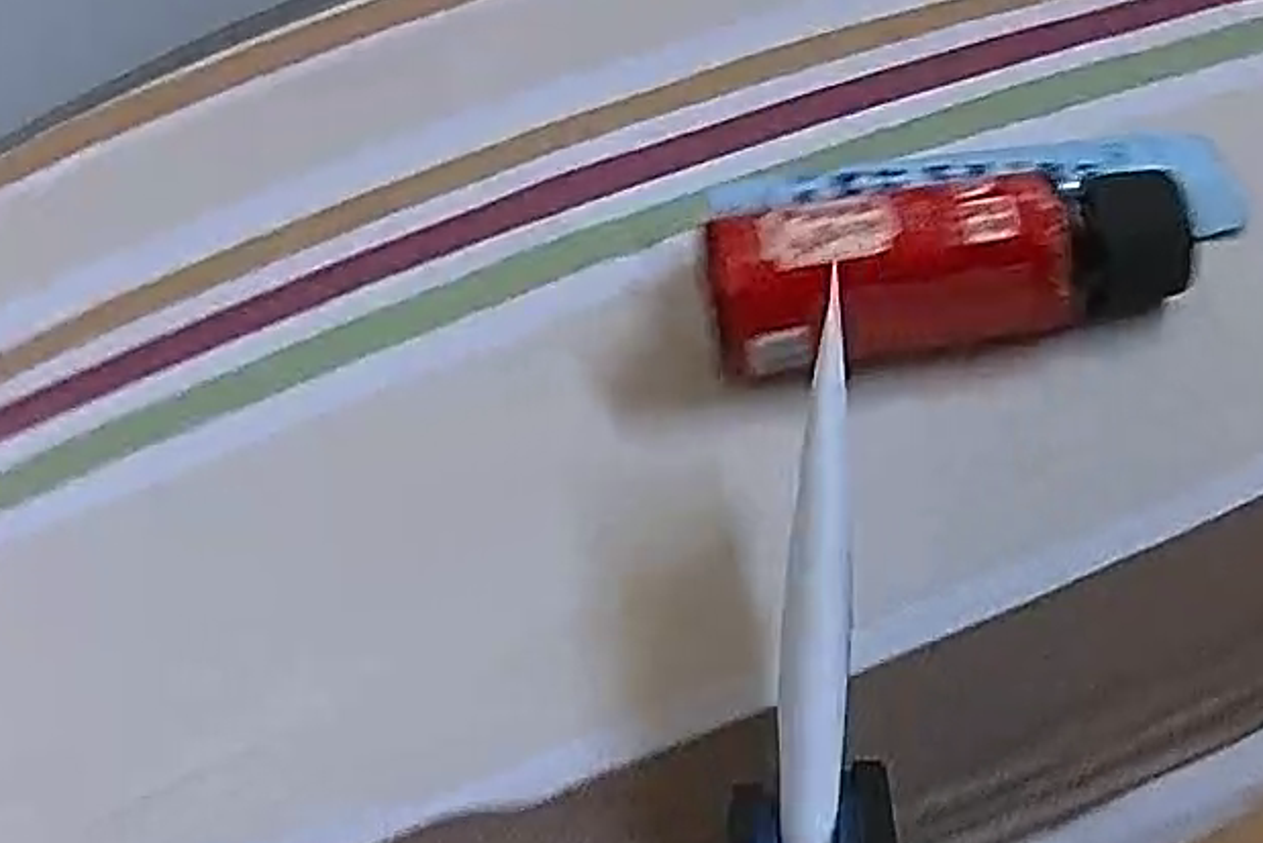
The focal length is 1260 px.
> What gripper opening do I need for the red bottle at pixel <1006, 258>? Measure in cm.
2.3
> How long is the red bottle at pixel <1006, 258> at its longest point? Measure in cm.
7.0
